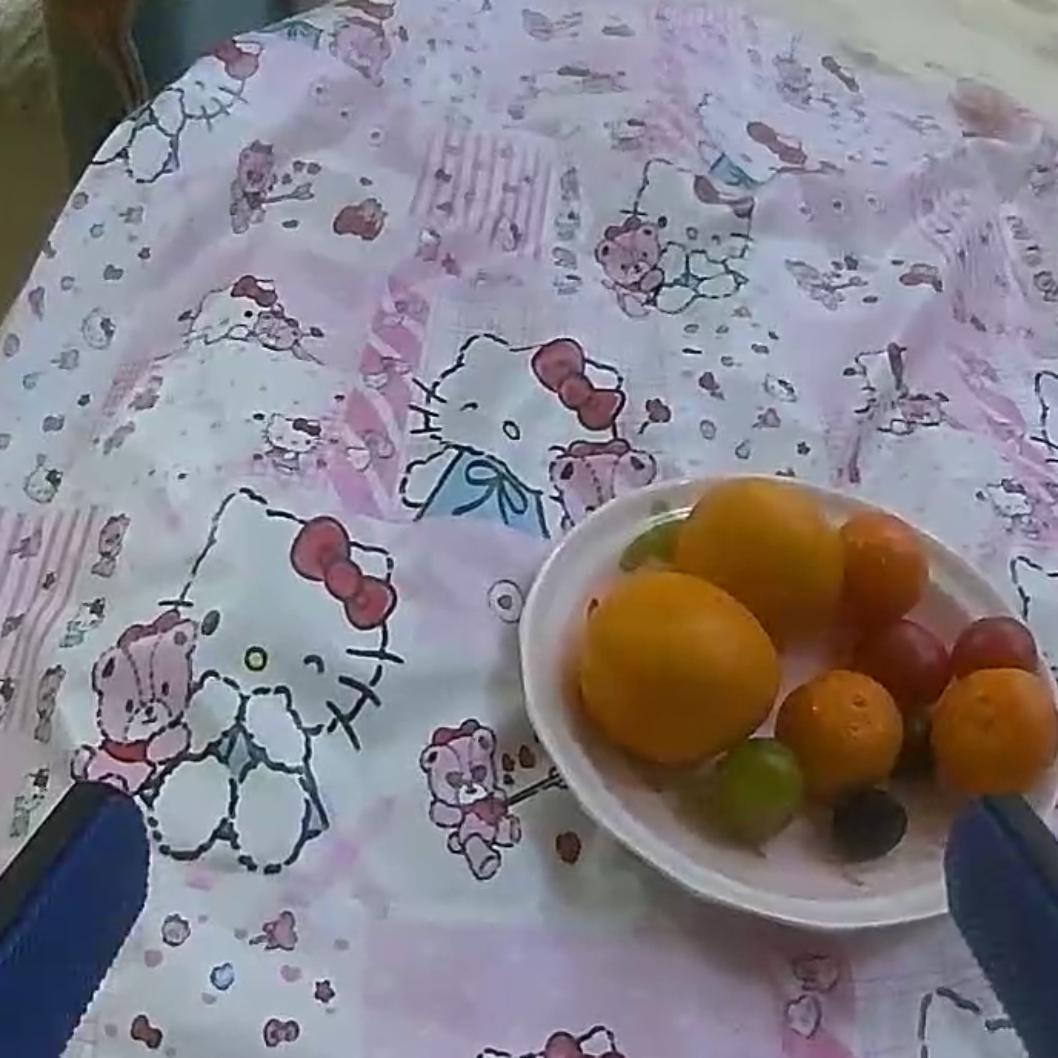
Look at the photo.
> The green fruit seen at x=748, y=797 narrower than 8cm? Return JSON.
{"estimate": true}
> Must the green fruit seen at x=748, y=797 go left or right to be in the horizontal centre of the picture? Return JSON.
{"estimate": "left"}
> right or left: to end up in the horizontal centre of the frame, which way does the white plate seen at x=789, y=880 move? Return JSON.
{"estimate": "left"}
